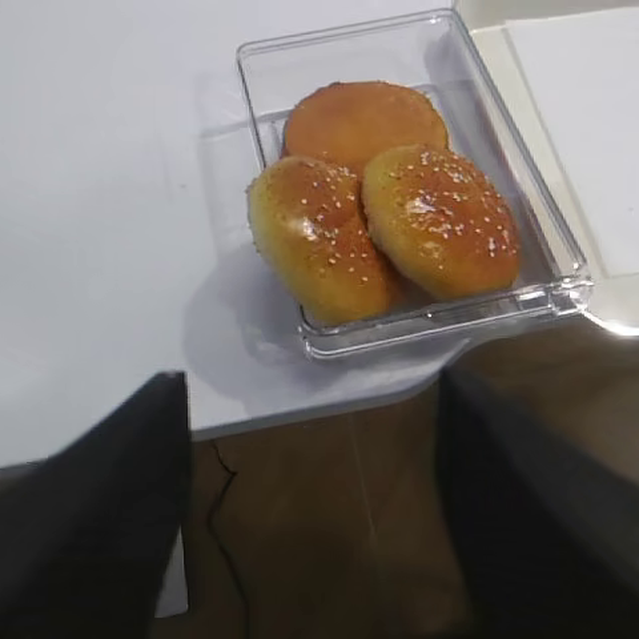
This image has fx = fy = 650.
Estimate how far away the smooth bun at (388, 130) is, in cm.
37.3
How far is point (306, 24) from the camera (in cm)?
46.2
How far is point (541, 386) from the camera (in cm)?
119.2
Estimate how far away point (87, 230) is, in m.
0.383
